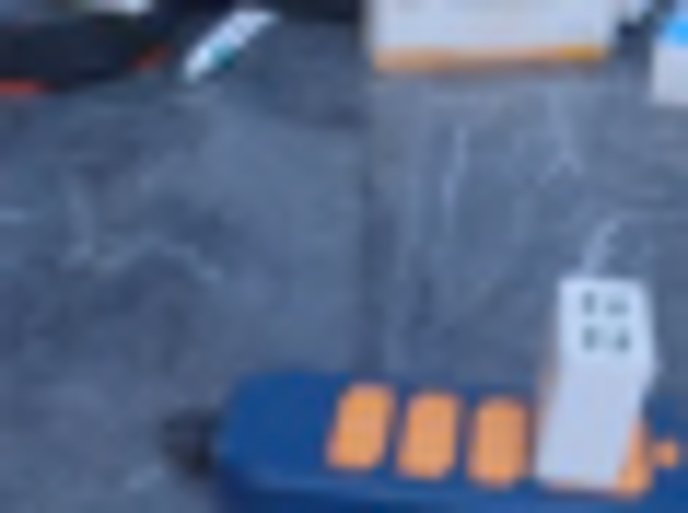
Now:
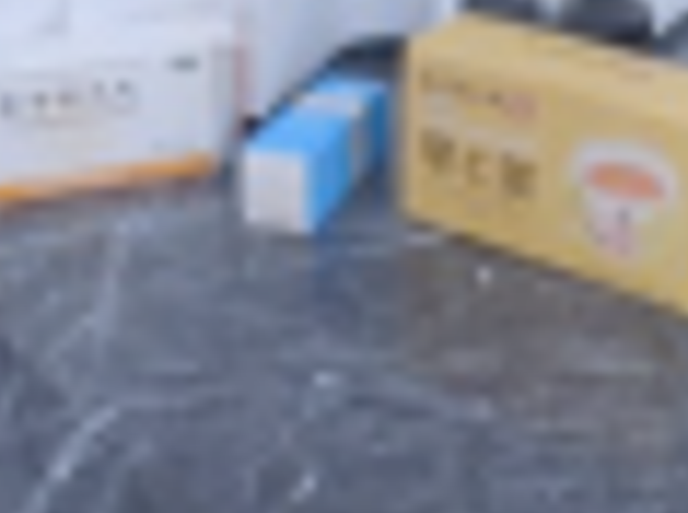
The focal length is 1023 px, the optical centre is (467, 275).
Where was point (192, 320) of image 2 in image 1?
[643, 166]
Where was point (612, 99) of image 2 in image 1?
out of view
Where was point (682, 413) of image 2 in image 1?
out of view
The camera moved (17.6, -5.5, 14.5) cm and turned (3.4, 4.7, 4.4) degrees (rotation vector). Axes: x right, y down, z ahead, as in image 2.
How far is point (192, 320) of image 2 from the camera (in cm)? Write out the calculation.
Match in image 1: (643, 166)
Lens distortion: too large to triangulate
Depth ≈ 45.5 cm
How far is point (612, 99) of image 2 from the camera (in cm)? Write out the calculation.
Match in image 1: out of view, so can't triangulate
Depth ≈ 45.9 cm
